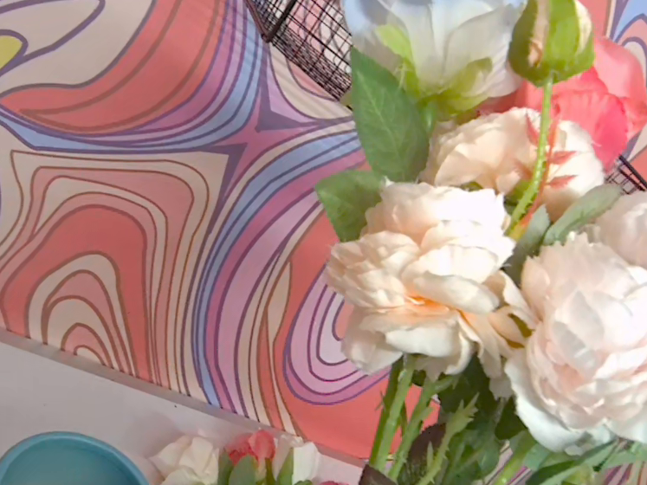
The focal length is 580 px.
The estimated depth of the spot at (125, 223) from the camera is 0.572 m.
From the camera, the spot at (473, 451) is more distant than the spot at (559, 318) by 0.040 m.
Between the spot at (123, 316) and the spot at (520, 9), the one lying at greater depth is the spot at (123, 316).
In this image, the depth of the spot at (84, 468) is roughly 0.246 m.
